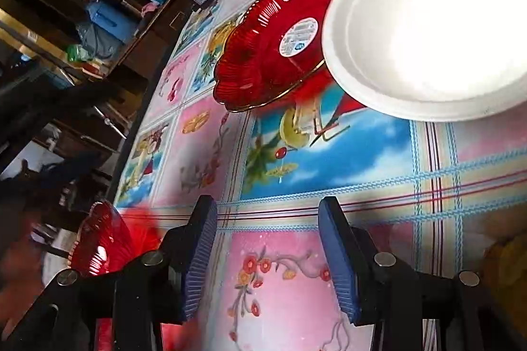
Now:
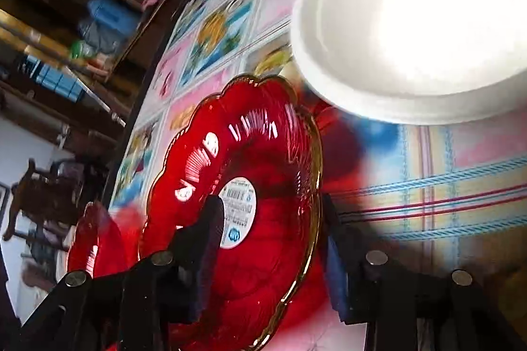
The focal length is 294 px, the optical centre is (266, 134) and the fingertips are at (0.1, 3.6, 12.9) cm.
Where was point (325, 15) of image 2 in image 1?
[349, 32]
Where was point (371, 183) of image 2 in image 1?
[386, 176]
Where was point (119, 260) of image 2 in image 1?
[127, 257]
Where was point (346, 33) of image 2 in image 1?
[366, 47]
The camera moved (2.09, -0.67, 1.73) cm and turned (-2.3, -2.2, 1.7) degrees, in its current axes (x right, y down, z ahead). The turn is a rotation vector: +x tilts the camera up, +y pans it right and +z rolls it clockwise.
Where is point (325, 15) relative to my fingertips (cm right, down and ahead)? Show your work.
Match in image 1: (349, 32)
Lens distortion: too large to triangulate
Depth ≈ 11.4 cm
Right of the camera ≈ 2.5 cm
Down from the camera ≈ -5.0 cm
Offset = (right, down, depth) − fingertips = (2.5, -5.0, 11.4) − (0.1, 3.6, 12.9) = (2.4, -8.6, -1.5) cm
Between the fingers? no
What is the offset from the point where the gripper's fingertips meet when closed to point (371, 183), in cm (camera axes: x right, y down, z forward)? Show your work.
Match in image 1: (386, 176)
Lens distortion: too large to triangulate
Depth ≈ 11.0 cm
Right of the camera ≈ 4.2 cm
Down from the camera ≈ 1.9 cm
Offset = (right, down, depth) − fingertips = (4.2, 1.9, 11.0) − (0.1, 3.6, 12.9) = (4.1, -1.7, -1.9) cm
Between the fingers? no
